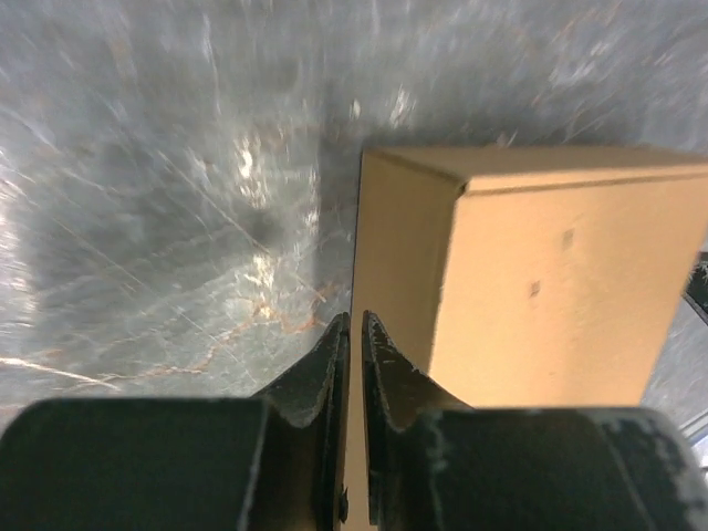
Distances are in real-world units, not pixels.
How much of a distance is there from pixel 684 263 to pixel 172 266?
0.247 m

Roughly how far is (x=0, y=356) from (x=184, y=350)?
0.057m

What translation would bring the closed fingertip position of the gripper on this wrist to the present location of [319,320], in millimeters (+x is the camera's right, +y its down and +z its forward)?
(-17, 5, 50)

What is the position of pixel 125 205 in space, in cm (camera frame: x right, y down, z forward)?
(-7.8, -2.0, 14.2)

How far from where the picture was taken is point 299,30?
148 mm

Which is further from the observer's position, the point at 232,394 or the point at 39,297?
the point at 232,394

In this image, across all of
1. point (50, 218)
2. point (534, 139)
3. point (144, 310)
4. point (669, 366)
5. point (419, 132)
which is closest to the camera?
point (50, 218)

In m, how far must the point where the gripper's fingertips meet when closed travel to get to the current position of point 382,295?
0.032

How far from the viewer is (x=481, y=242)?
0.145 metres

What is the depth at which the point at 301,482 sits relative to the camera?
0.153 ft

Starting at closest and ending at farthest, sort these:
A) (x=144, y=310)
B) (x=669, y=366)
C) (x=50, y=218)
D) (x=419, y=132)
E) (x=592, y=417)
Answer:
(x=592, y=417)
(x=50, y=218)
(x=144, y=310)
(x=419, y=132)
(x=669, y=366)

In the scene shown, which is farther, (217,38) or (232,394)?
(232,394)

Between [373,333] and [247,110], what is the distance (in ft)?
0.293

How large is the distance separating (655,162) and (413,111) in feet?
0.376

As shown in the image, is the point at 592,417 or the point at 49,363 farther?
the point at 49,363

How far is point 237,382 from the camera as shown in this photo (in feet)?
0.625

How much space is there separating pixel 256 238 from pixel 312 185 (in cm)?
3.0

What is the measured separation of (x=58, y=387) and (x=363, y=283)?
0.399 ft

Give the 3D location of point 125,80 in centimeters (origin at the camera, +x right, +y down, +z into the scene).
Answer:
(-7.1, -5.6, 12.9)

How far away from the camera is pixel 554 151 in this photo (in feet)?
0.696

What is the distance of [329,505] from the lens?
6.9 cm

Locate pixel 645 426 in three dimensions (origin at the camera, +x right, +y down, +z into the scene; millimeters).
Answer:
(22, 12, 33)

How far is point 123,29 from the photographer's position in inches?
4.89

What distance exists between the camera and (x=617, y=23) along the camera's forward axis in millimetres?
221

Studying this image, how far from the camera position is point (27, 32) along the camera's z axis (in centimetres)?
11.5

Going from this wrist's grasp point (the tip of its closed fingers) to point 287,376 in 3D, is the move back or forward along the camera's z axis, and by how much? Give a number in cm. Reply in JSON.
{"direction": "back", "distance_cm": 5.9}

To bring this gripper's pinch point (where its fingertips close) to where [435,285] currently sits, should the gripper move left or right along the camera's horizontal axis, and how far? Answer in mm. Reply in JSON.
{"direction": "right", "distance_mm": 28}
